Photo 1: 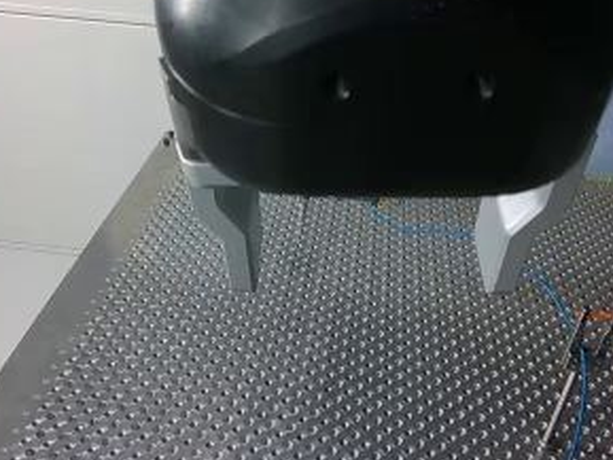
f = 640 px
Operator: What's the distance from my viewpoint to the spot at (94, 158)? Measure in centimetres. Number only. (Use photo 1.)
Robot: 172.3
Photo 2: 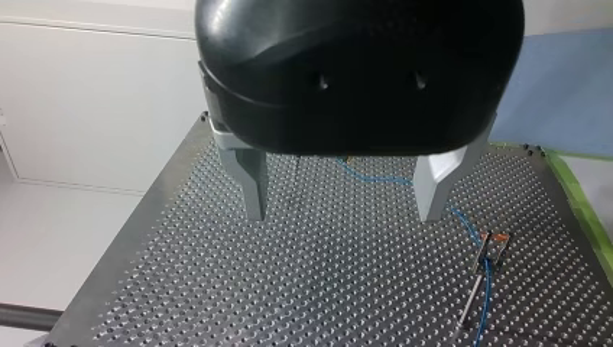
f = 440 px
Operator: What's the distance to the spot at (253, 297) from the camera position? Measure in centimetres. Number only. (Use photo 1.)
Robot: 75.1
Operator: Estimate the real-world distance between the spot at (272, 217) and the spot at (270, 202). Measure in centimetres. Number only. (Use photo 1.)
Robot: 3.8
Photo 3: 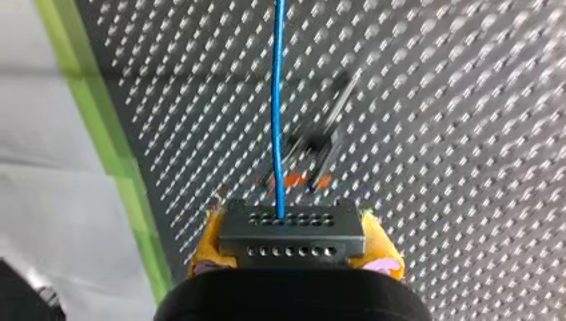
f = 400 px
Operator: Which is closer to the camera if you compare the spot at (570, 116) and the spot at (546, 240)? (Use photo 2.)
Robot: spot at (546, 240)
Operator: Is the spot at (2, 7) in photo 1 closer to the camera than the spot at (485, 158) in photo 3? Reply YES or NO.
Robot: NO
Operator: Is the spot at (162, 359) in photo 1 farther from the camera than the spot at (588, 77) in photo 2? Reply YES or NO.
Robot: NO
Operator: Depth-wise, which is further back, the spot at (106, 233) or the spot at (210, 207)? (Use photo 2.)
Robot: spot at (106, 233)
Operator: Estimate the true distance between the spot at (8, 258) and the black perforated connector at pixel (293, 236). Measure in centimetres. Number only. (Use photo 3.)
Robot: 76.6
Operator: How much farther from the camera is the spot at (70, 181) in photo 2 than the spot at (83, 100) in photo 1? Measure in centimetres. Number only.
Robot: 27.4
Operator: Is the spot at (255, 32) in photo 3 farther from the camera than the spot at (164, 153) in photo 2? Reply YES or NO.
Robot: NO
